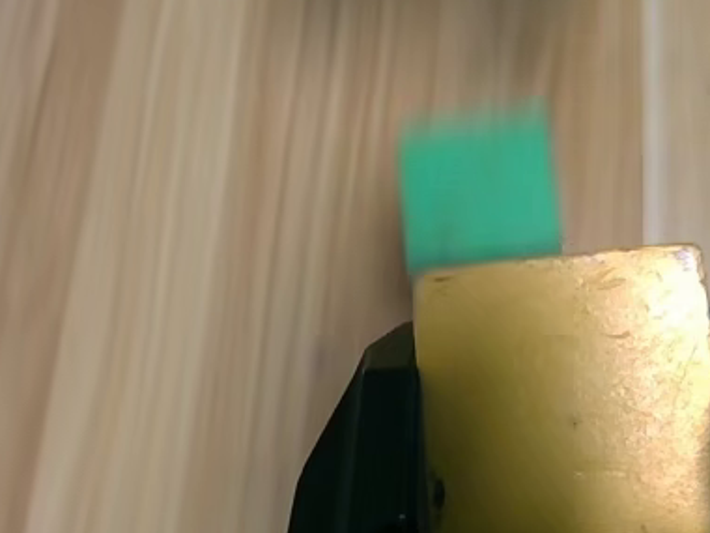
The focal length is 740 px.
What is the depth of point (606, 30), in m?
0.28
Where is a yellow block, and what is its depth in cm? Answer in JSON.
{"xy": [576, 399], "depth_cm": 9.9}
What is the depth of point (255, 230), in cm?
28.1
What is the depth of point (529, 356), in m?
0.10
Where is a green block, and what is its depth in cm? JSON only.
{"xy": [482, 193], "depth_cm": 19.3}
